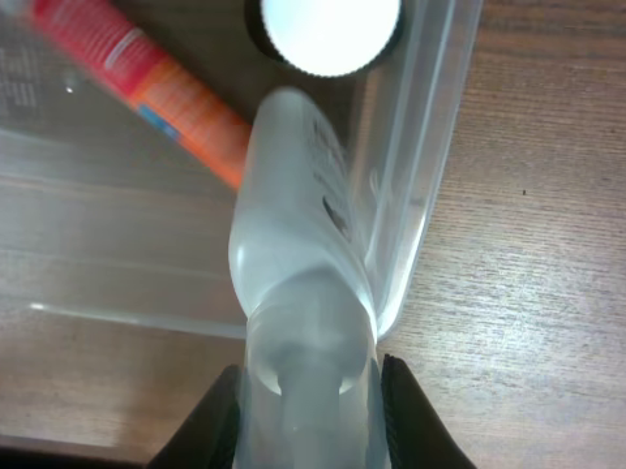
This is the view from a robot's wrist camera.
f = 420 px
Measured from the camera, the point at (x=290, y=351) is 83 mm away.
Measured from the camera, the point at (x=531, y=289) is 251 mm away.
Measured from the camera, the point at (x=174, y=364) is 284 mm away.
